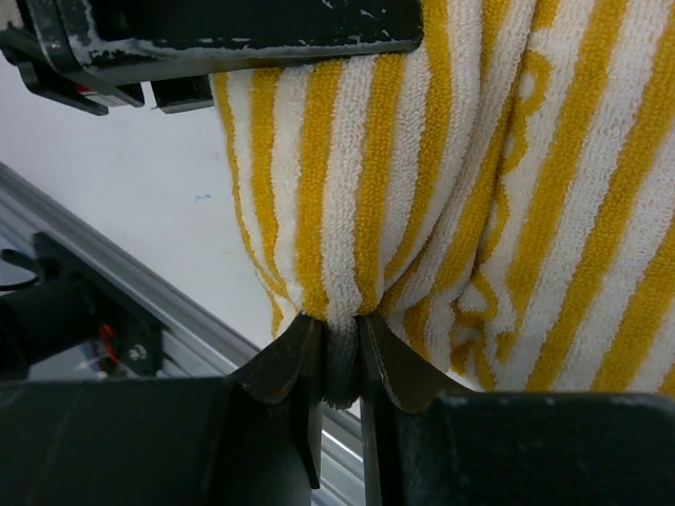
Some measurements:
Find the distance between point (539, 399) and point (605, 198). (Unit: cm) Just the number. 9.8
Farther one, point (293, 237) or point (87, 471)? point (293, 237)
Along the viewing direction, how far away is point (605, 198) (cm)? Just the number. 11.0
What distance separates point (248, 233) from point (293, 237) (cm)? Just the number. 2.0
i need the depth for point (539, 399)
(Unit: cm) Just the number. 3.3
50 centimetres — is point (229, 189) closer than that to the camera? yes
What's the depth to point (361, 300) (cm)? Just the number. 12.1
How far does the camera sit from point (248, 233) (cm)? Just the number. 12.6
